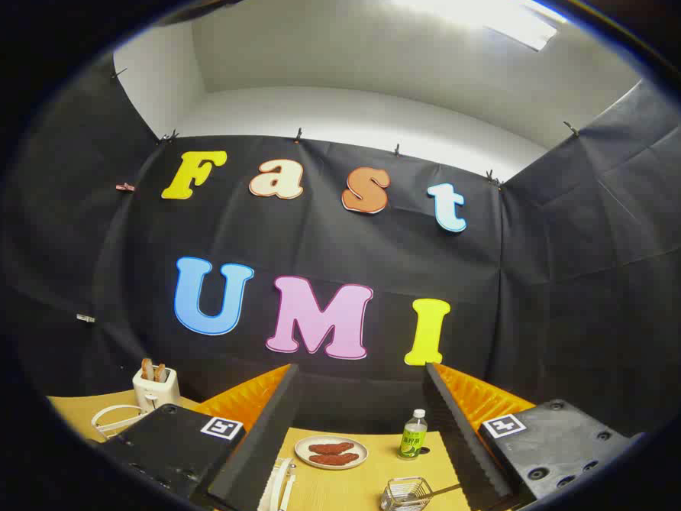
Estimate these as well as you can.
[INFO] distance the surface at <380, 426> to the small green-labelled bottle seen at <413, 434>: 327 mm.
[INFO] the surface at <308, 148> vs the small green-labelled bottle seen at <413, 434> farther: The surface at <308, 148>.
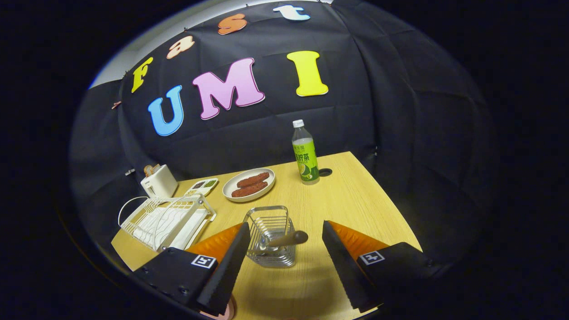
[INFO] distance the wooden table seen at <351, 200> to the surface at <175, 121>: 946 mm.
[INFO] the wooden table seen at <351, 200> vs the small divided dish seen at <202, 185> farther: The small divided dish.
